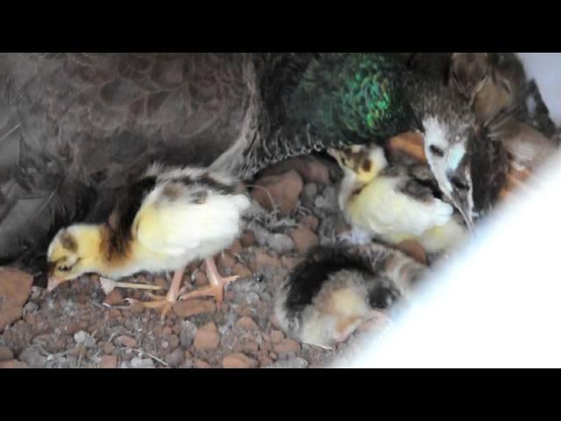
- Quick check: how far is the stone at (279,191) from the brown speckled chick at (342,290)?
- 3.9 in
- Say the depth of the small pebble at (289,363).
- 24.4 in
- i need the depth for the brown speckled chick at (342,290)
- 24.8 in
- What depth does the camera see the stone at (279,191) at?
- 27.4 in
